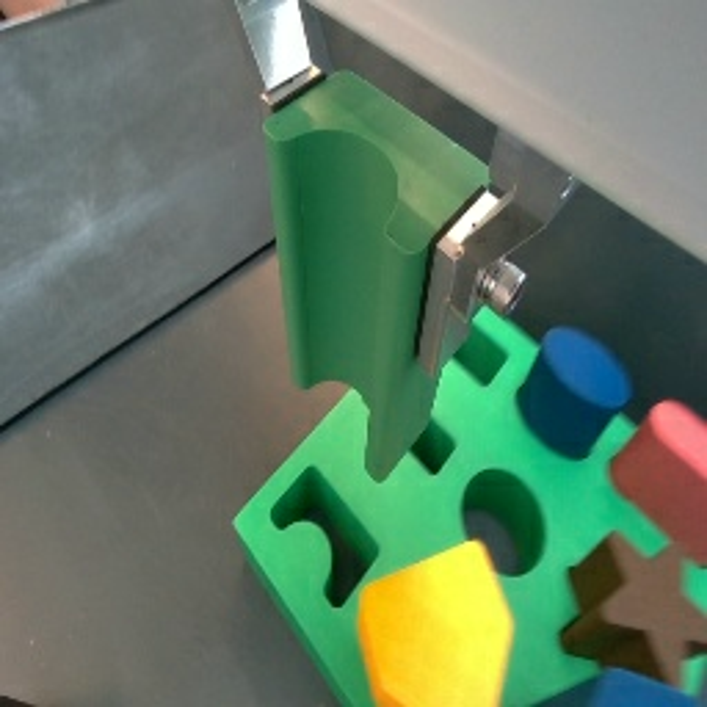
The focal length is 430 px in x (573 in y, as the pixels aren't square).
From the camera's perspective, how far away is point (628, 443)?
268mm

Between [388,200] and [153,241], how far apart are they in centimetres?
33.2

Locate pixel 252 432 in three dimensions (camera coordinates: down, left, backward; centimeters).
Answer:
(4.8, 7.5, -34.8)

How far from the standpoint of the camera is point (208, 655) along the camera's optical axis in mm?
273

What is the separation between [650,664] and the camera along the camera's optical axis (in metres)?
0.19

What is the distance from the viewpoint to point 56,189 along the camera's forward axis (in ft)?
1.18

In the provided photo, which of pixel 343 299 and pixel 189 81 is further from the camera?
pixel 189 81

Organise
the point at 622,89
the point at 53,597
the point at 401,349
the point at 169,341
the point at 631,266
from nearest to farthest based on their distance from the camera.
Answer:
the point at 622,89 < the point at 401,349 < the point at 53,597 < the point at 631,266 < the point at 169,341

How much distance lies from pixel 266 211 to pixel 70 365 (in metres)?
0.21

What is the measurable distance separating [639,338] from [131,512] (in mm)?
397

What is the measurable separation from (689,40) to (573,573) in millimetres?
245

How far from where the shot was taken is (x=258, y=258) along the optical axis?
0.44 metres

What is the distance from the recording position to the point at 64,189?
14.27 inches

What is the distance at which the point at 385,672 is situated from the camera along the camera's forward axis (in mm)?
182

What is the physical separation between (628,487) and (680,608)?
82 millimetres

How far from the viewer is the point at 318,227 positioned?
14.7cm

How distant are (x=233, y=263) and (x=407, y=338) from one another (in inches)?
13.33

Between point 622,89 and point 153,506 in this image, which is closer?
point 622,89

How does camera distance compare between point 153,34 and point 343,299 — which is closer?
point 343,299

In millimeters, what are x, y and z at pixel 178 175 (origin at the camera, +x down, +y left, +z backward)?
(-126, 158, -405)

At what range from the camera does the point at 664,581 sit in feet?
0.67

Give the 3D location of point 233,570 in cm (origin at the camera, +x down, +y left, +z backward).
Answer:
(11.3, 7.8, -29.8)

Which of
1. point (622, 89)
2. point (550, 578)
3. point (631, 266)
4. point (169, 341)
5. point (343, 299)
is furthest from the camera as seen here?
point (169, 341)
